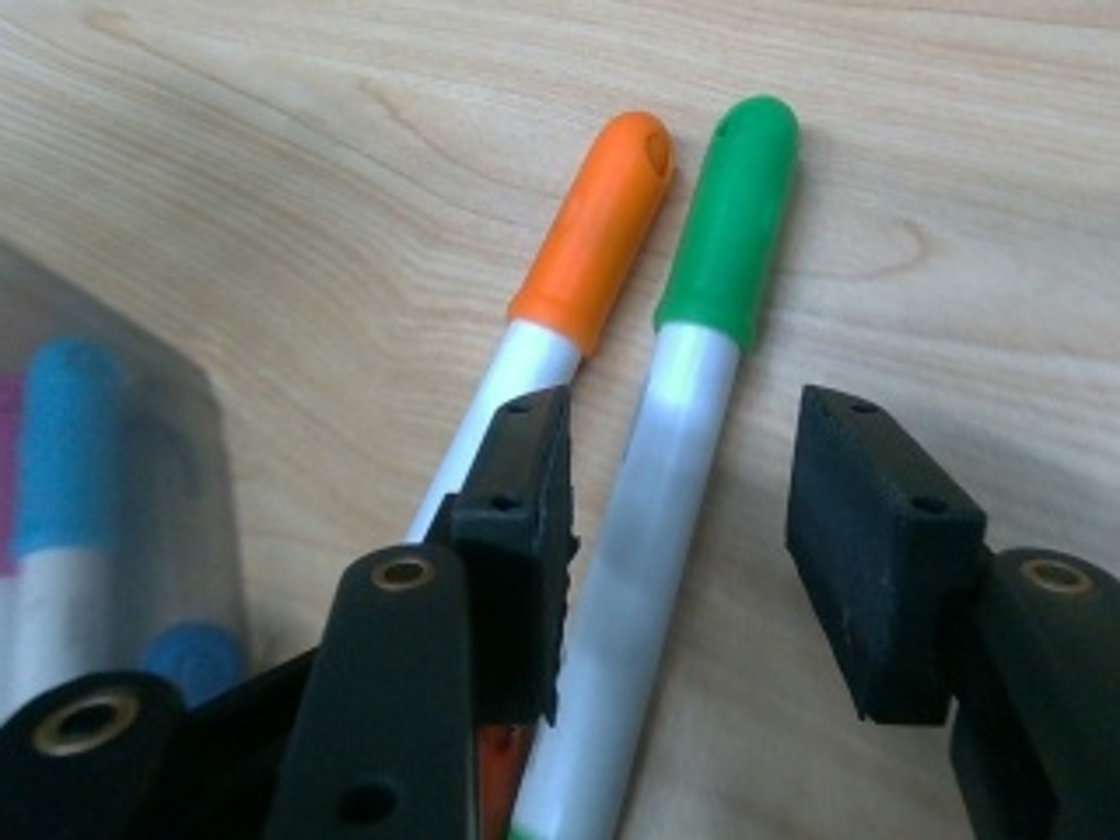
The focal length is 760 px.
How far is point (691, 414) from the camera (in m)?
0.122
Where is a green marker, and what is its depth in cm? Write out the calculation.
Position in the image: (575, 782)
Endpoints: (623, 462), (704, 485)
Apparent size = sqrt((704 - 623)^2 + (485 - 462)^2) = 84 px
Actual size: about 1.3 cm
Depth = focal length * actual size / apparent size = 760 * 1.3 / 84 = 11.8 cm
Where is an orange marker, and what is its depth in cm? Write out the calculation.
Position in the image: (586, 257)
Endpoints: (512, 319), (584, 355)
Apparent size = sqrt((584 - 512)^2 + (355 - 319)^2) = 80 px
Actual size: about 1.4 cm
Depth = focal length * actual size / apparent size = 760 * 1.4 / 80 = 13.3 cm
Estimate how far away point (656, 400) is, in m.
0.123
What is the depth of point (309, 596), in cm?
14.7
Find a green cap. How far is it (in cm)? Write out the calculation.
Position in the image: (736, 218)
Endpoints: (694, 207), (779, 228)
Apparent size = sqrt((779 - 694)^2 + (228 - 207)^2) = 88 px
Actual size: about 1.5 cm
Depth = focal length * actual size / apparent size = 760 * 1.5 / 88 = 13.0 cm
